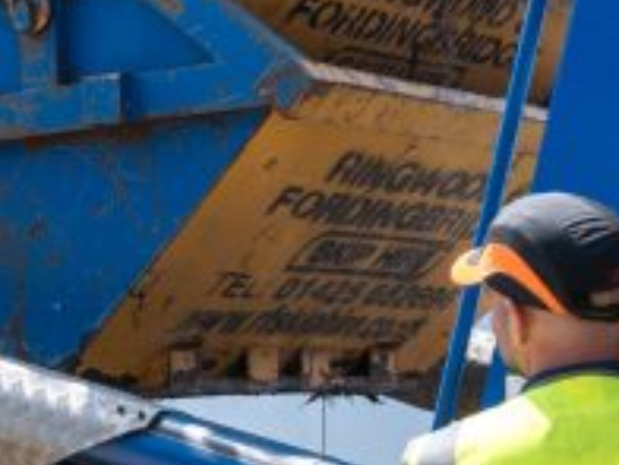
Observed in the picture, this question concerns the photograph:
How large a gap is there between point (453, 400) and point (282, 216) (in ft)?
3.70

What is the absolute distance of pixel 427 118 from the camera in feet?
15.5

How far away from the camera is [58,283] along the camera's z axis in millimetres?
4698

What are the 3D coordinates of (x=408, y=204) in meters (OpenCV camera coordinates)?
(0.22, -0.06, 4.99)

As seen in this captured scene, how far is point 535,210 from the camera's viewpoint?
272cm

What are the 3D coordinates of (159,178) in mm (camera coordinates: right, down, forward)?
(-305, -109, 4485)

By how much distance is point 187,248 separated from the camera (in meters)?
4.55

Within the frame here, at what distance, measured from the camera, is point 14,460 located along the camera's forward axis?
13.5 ft

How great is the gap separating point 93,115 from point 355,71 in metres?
0.56

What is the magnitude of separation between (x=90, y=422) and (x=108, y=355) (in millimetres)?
706

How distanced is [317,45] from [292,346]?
979mm

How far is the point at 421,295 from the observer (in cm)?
541

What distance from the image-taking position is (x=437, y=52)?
494 centimetres

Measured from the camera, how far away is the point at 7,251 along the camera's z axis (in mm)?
4772

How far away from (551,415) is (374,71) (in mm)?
2175

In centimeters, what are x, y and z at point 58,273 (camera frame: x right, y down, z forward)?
(-54, 9, 470)

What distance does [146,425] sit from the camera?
3987 mm
